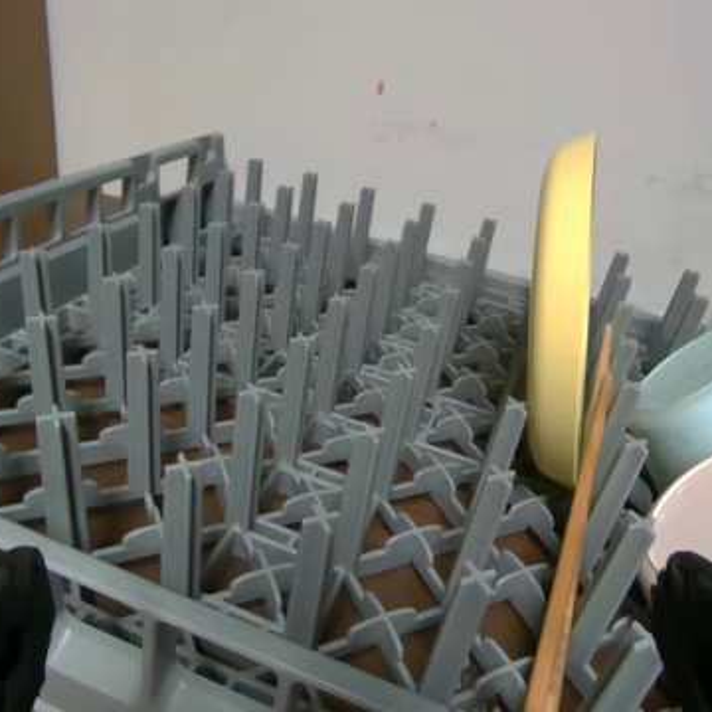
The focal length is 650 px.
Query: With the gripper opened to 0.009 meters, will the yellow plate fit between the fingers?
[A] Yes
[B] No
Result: B
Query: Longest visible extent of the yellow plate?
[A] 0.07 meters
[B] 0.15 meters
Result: B
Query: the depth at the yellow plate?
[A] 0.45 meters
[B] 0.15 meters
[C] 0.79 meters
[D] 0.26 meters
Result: D
